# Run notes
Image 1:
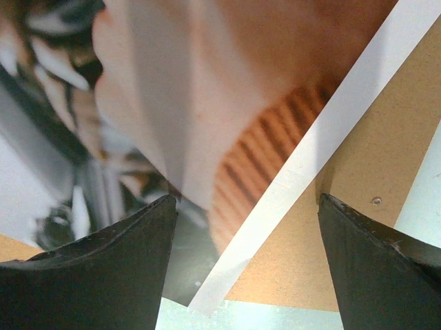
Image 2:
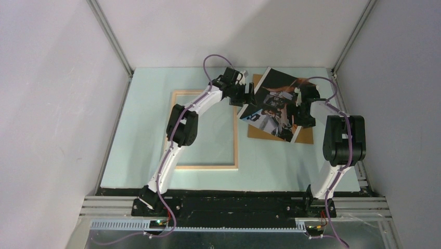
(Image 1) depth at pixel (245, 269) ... 0.180 m
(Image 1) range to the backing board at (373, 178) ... 0.143 m
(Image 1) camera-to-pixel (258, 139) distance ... 0.139 m
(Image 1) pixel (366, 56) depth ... 0.117 m
